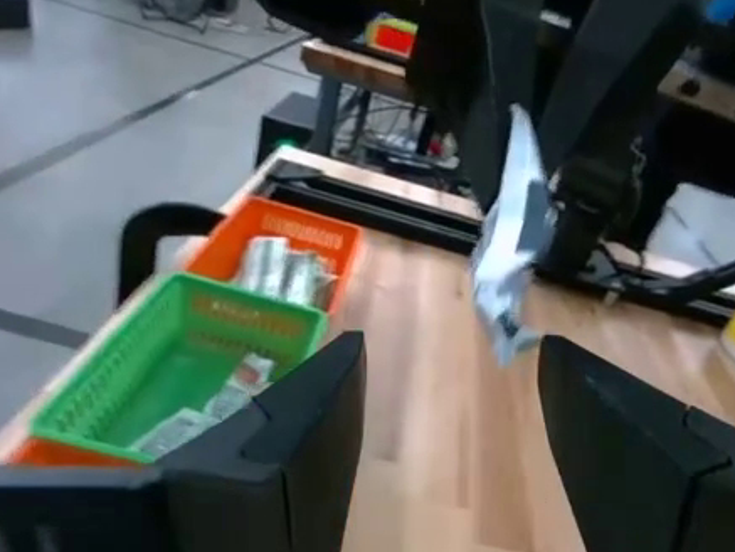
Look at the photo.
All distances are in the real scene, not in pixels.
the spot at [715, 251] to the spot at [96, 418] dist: 141.6 inches
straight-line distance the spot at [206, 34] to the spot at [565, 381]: 214.8 inches
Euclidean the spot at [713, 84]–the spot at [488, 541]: 11.0 inches
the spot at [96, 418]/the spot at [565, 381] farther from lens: The spot at [96, 418]
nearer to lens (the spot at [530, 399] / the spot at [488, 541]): The spot at [488, 541]
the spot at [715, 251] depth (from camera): 122.4 inches
